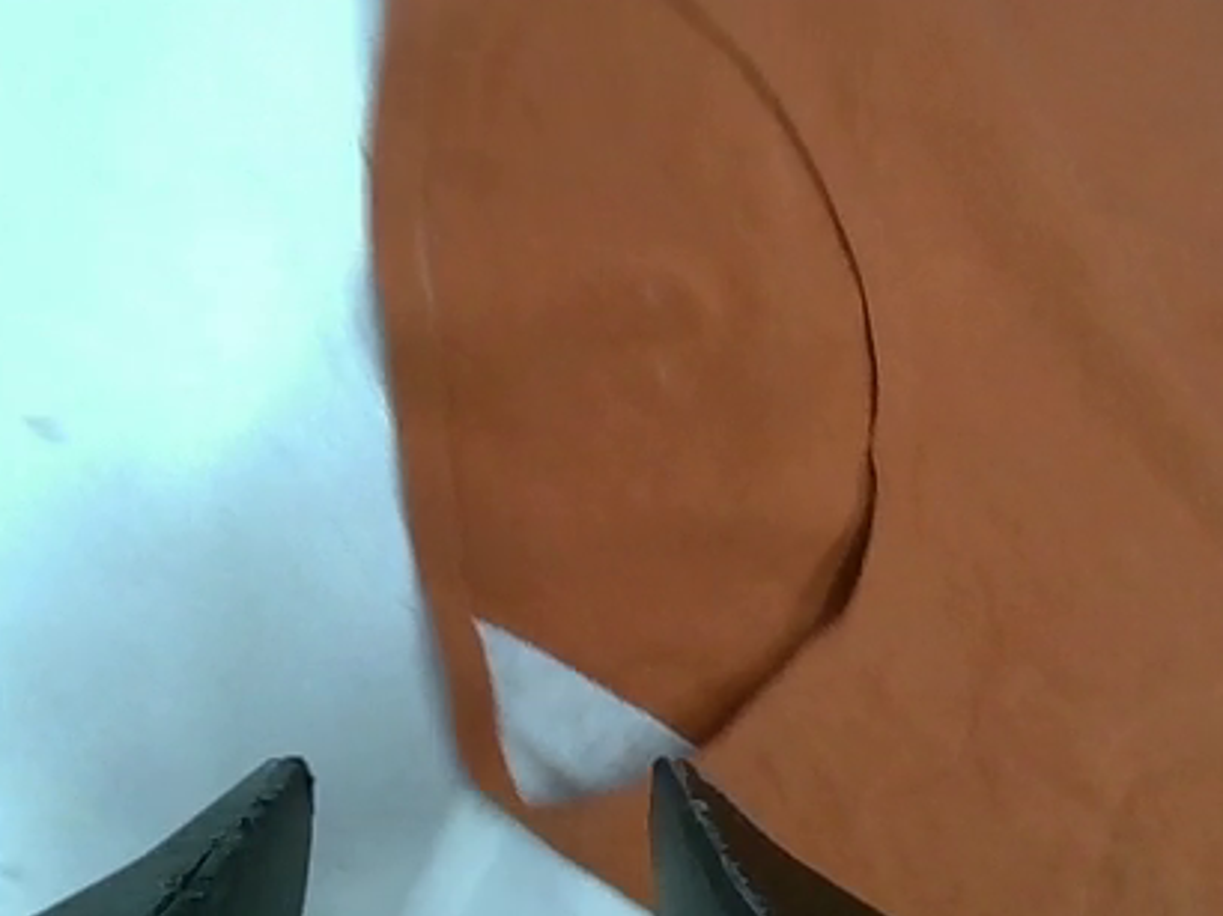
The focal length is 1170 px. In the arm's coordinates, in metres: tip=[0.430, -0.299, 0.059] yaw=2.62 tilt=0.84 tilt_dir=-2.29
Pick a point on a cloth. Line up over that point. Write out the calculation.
Cloth: pixel (935, 374)
Going straight down, the gripper lands at: (440, 730)
Offset right in the image ≈ 0.089 m
Offset up in the image ≈ 0.060 m
Image right, in the arm's axes = (cos(yaw), sin(yaw)) = (cos(2.62), sin(2.62)) = (-0.867, 0.498)
Image up, in the arm's axes = (-sin(yaw), cos(yaw)) = (-0.498, -0.867)
Move = offset right · image right + offset up · image up = 0.089 · (-0.867, 0.498) + 0.060 · (-0.498, -0.867) = (-0.107, -0.008) m
New position = tip + move = (0.430, -0.299) + (-0.107, -0.008) = (0.323, -0.307) m
Distance to move = √((-0.107)² + (-0.008)²) = 0.107 m
Lined up before the move (within 0.02 m)? 0.107 ≥ 0.02, so no
